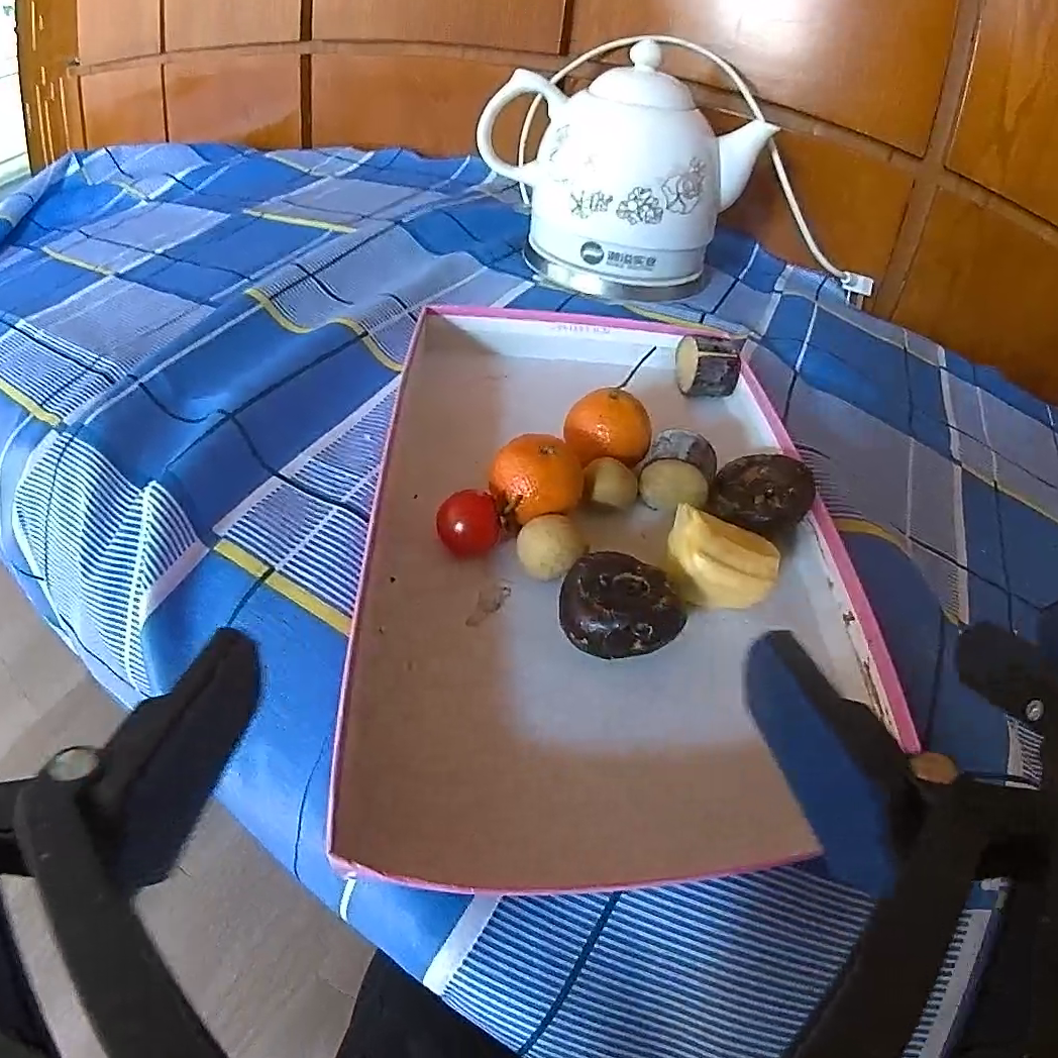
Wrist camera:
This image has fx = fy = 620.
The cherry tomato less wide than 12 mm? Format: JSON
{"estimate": false}
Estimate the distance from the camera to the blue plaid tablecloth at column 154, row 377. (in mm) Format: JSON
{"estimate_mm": 309}
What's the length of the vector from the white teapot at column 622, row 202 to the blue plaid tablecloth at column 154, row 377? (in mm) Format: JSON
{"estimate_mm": 324}
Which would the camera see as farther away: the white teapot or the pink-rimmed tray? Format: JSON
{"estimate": "white teapot"}
